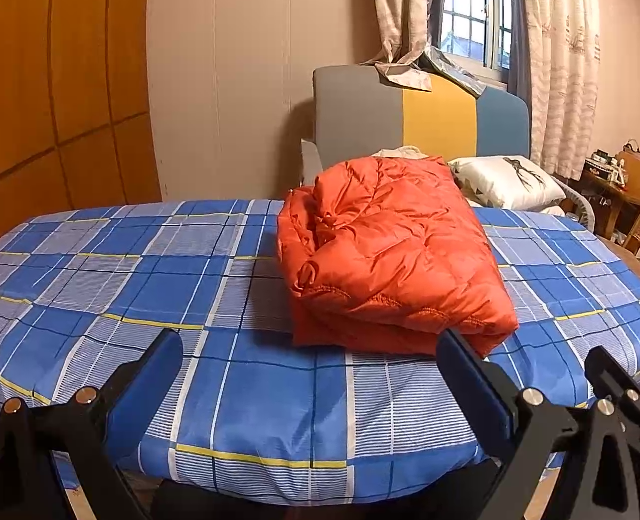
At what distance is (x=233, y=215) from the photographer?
62.0 centimetres

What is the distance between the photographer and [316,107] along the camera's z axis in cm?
118.1

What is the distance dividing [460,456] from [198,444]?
10.30 inches

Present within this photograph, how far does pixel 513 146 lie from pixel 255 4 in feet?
4.92

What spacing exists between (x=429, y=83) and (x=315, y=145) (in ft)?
2.01

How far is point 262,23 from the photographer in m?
1.20

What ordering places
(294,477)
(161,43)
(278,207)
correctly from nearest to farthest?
(294,477)
(278,207)
(161,43)

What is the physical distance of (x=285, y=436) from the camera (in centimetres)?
25.5

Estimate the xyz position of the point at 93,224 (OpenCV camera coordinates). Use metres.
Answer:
(-0.540, -0.080, 0.589)

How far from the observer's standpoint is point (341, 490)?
0.24 m

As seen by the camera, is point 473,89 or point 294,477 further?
point 473,89

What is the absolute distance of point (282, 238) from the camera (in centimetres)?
35.3

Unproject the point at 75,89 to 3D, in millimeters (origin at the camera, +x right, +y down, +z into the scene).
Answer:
(-953, -659, 775)

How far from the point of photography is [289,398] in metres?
0.29

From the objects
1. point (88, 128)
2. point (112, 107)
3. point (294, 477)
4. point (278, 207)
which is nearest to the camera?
point (294, 477)

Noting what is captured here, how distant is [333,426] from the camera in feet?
0.87

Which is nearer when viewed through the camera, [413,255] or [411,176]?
[413,255]

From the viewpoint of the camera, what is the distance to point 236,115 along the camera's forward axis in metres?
1.47

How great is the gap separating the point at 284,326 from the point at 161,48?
1.69 meters

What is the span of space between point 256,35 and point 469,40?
1291 millimetres

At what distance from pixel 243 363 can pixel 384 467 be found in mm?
186

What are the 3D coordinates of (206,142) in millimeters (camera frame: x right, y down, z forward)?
(-632, -651, 1550)

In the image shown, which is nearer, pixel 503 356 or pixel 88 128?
pixel 503 356
